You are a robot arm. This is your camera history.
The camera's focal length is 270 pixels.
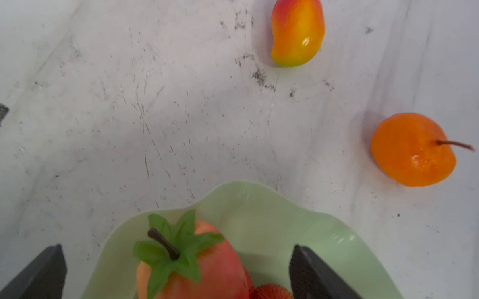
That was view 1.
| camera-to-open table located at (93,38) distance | 0.233 m. |
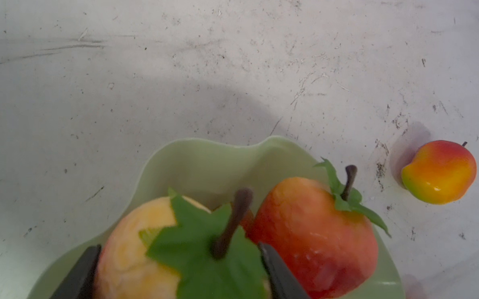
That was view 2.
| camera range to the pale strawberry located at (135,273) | 0.075 m. |
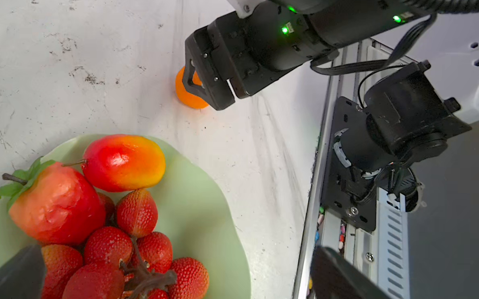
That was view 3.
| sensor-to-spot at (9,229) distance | 0.199 m. |
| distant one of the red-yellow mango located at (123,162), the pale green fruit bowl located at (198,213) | The pale green fruit bowl. |
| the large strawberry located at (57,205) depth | 0.187 m. |
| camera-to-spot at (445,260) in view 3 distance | 0.431 m. |
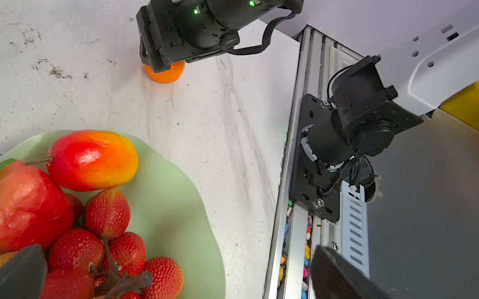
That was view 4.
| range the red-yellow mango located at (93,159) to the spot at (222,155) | 0.200 m. |
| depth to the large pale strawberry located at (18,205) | 0.163 m. |
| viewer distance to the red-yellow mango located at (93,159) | 0.193 m. |
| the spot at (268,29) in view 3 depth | 0.203 m. |
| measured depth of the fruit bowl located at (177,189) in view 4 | 0.262 m. |
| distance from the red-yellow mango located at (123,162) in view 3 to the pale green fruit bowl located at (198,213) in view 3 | 0.097 m. |
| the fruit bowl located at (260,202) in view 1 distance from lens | 0.191 m. |
